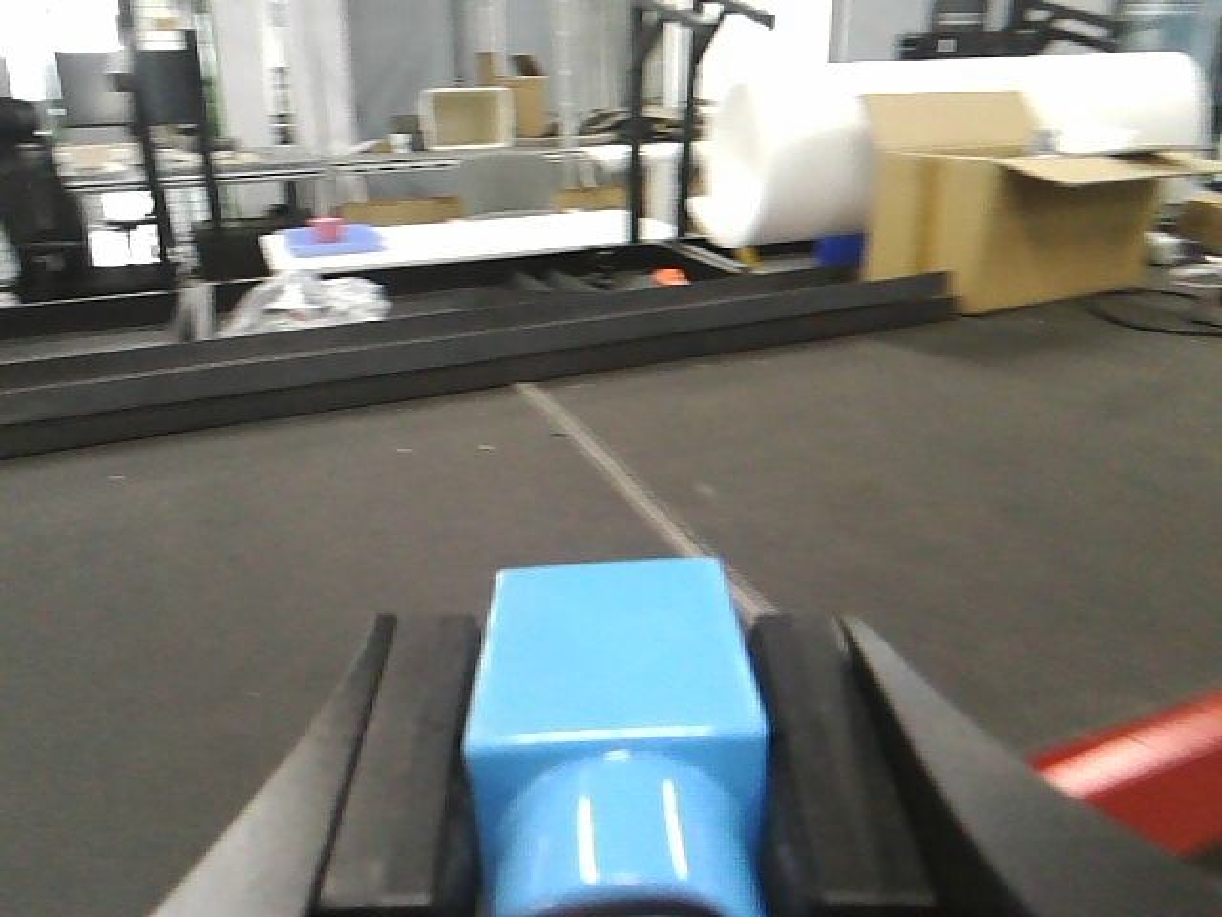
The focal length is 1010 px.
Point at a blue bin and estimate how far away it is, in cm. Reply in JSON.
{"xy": [617, 736], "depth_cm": 9.2}
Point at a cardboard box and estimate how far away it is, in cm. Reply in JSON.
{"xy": [1024, 228], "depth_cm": 155.6}
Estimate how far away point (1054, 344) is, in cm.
145.4
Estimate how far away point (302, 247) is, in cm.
237.0
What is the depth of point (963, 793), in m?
0.083
